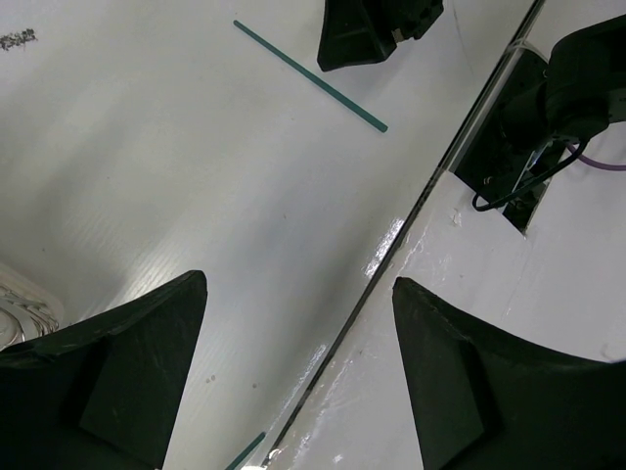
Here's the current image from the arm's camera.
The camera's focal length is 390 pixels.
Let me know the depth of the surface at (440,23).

around 448 mm

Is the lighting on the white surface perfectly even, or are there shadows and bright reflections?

The lighting is uneven, with soft shadows and some bright reflections on the surface.

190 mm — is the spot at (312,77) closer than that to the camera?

no

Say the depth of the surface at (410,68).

around 431 mm

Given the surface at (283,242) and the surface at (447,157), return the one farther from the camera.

the surface at (447,157)

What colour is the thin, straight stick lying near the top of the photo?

Dark green or teal

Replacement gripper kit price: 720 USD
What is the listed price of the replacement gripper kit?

The replacement gripper kit is listed at 720 USD.

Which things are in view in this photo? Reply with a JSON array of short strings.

["black gripper fingers", "thin green sticks", "white table surface", "black robot parts", "black cable", "purple cable", "clear object at the left edge"]

